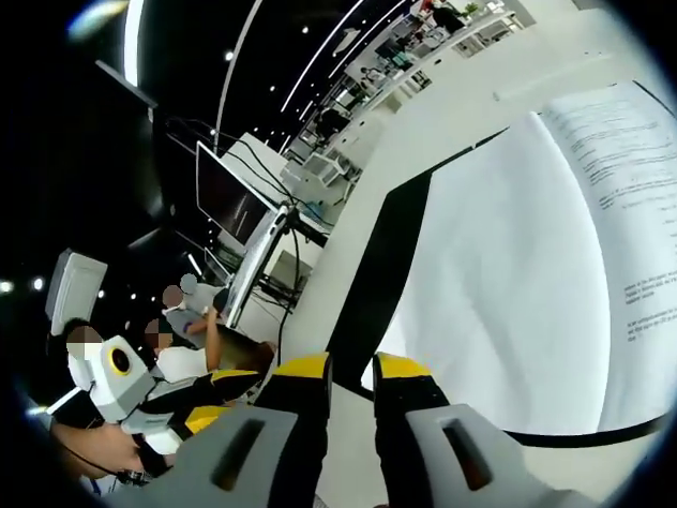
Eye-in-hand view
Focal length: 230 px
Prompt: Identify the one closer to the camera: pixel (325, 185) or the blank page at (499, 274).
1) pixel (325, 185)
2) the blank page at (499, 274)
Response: 2

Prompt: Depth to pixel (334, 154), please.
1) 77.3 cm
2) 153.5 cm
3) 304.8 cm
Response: 3

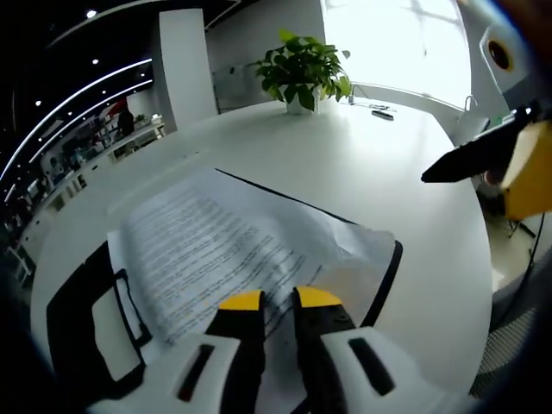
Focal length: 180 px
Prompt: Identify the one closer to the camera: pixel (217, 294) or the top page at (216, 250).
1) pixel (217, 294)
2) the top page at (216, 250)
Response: 1

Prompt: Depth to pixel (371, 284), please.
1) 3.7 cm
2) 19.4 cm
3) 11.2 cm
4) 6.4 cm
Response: 3

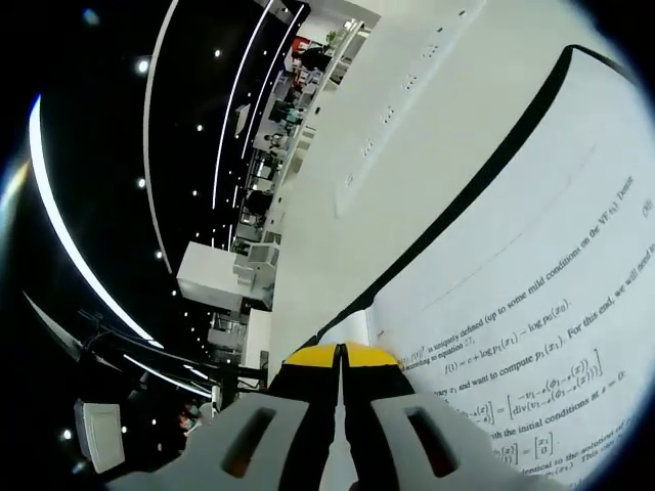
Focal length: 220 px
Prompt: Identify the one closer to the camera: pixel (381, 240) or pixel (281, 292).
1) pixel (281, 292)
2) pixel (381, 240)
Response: 2

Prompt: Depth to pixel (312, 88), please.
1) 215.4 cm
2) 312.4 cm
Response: 2

